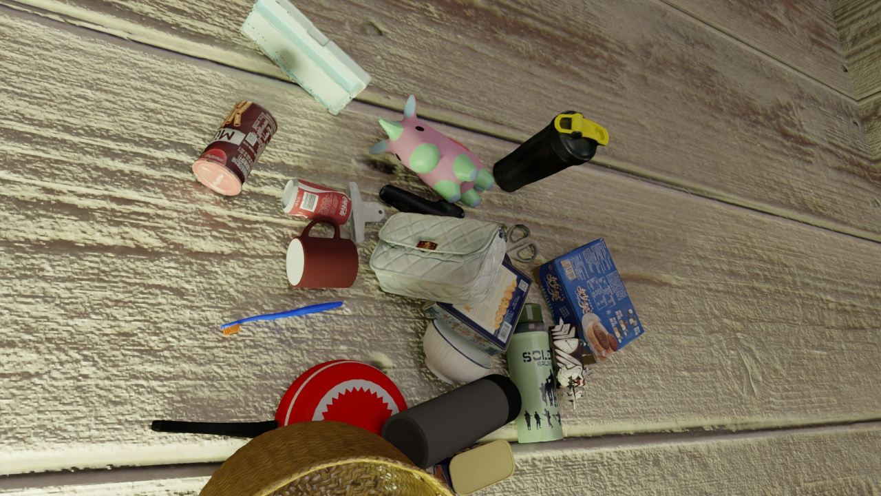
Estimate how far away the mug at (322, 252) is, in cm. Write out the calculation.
Endpoints: (286, 254), (358, 254)
True size ≈ 10.5 cm
Size in pixels = 358 − 286 = 72 px
Focal length ≈ 630 px
Depth = focal length × true size ÷ size in pixels = 630 × 10.5 ÷ 72 = 91.9 cm
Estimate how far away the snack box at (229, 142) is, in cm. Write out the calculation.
Endpoints: (260, 105), (210, 189)
True size ≈ 13.8 cm
Size in pixels = √((260 − 210)² + (189 − 105)²) = 98 px
Depth = focal length × true size ÷ size in pixels = 630 × 13.8 ÷ 98 = 88.7 cm
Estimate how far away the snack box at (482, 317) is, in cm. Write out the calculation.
Endpoints: (507, 254), (457, 332)
True size ≈ 14.9 cm
Size in pixels = √((507 − 457)² + (332 − 254)²) = 93 px
Depth = focal length × true size ÷ size in pixels = 630 × 14.9 ÷ 93 = 100.9 cm
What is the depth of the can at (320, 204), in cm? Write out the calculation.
Endpoints: (282, 194), (351, 211)
True size ≈ 10.7 cm
Size in pixels = √((351 − 282)² + (211 − 194)²) = 71 px
Depth = focal length × true size ÷ size in pixels = 630 × 10.7 ÷ 71 = 94.9 cm
